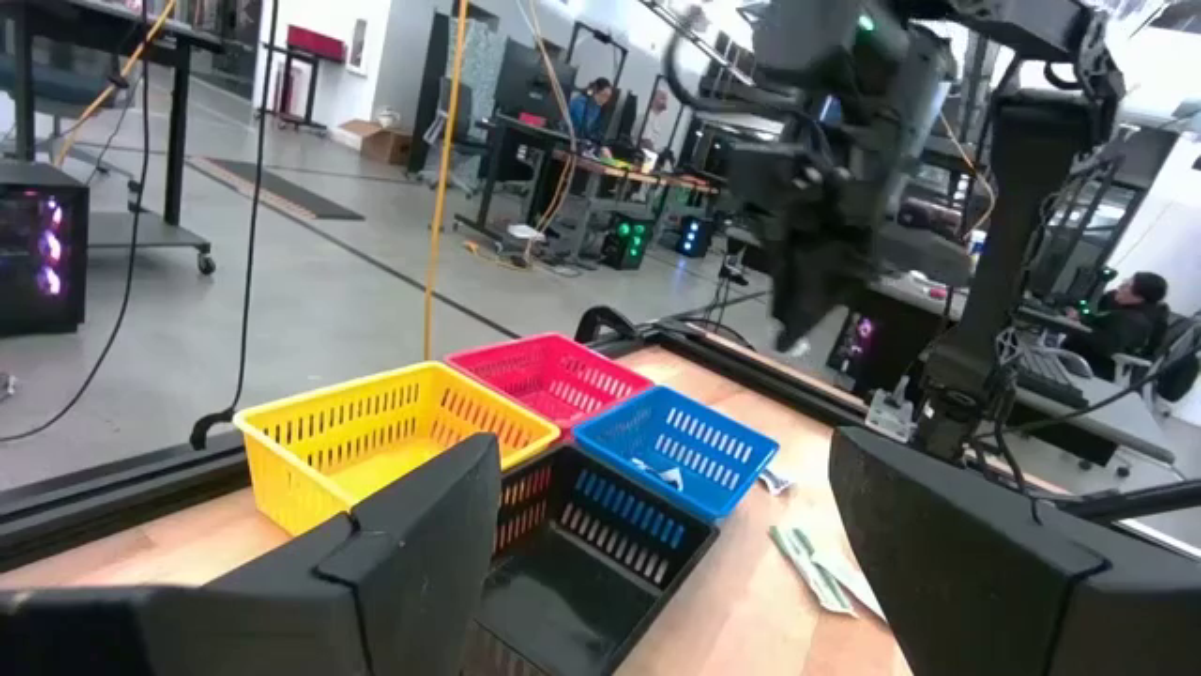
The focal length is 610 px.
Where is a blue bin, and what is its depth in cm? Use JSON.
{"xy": [665, 430], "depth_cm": 51.6}
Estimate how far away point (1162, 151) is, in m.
3.218
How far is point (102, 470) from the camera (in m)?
0.296
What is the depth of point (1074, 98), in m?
0.493
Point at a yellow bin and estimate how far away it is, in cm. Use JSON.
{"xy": [348, 434], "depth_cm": 36.5}
